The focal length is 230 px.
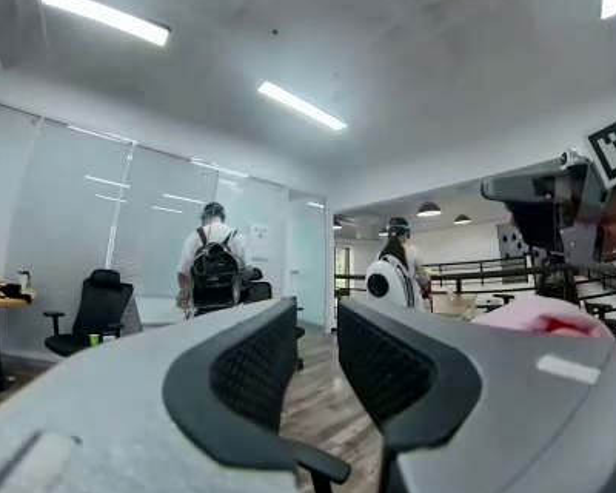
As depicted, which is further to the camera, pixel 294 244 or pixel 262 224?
pixel 294 244

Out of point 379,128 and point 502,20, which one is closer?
point 502,20

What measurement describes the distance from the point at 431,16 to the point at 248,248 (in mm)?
3797

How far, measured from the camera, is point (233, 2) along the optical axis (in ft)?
5.090

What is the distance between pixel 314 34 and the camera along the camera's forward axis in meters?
2.046

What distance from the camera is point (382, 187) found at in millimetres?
3664

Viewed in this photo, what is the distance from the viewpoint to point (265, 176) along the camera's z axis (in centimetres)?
341.3

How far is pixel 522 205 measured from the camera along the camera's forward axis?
21.1 centimetres

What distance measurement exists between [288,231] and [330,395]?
2302 mm

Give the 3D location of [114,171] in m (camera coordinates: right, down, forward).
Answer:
(-2.141, -0.696, 2.049)

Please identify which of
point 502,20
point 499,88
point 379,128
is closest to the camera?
point 502,20

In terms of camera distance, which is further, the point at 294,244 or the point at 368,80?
the point at 294,244

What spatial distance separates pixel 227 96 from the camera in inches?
113.56

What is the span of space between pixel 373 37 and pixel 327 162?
8.284 ft

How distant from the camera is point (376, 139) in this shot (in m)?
3.762

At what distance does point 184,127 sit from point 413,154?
134.71 inches

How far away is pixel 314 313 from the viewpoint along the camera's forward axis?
4.208 metres

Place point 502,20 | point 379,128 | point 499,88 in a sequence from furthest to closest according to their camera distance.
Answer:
point 379,128
point 499,88
point 502,20

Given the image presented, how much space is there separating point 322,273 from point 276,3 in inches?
158.44

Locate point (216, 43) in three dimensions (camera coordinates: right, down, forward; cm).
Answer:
(-119.4, -242.4, 205.9)

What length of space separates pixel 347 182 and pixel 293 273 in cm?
194.7

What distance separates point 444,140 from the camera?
2884 millimetres

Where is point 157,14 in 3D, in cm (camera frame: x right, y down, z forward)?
(-177.5, -245.3, 150.3)
